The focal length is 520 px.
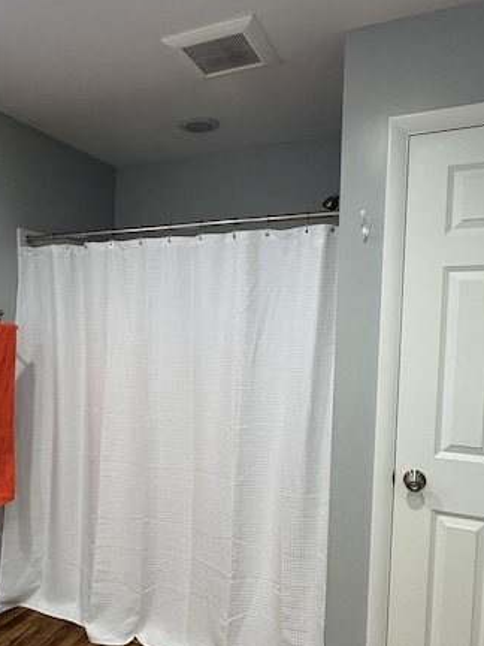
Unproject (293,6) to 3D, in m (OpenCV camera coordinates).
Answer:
(0.14, -0.95, 1.68)

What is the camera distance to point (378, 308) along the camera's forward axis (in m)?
1.77

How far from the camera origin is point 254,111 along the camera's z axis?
247 centimetres

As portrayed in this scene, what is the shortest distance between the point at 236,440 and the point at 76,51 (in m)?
1.54

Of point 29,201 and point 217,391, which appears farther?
point 29,201

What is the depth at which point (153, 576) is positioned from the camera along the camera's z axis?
2150 millimetres

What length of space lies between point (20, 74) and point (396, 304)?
5.41ft

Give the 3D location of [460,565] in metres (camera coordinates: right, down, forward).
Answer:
(0.67, 0.77, 1.68)

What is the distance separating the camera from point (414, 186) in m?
1.75

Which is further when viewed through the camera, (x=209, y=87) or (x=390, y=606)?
(x=209, y=87)

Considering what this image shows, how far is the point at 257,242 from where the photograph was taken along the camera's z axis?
2032 millimetres

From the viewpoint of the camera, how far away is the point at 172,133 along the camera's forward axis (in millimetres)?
2713

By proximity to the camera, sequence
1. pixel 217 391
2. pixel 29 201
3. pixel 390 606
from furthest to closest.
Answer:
pixel 29 201
pixel 217 391
pixel 390 606

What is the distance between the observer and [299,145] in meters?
2.91

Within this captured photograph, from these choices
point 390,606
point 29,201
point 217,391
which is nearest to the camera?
point 390,606

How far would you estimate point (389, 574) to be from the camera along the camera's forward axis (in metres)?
1.74

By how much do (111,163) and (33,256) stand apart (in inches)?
40.7

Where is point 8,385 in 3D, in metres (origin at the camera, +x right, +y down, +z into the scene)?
(-1.05, 0.28, 2.16)

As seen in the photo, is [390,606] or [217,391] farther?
[217,391]

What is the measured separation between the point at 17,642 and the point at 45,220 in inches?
78.6

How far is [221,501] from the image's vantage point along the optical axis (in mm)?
2043

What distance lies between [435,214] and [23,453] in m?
2.03

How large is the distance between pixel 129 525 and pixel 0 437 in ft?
2.27
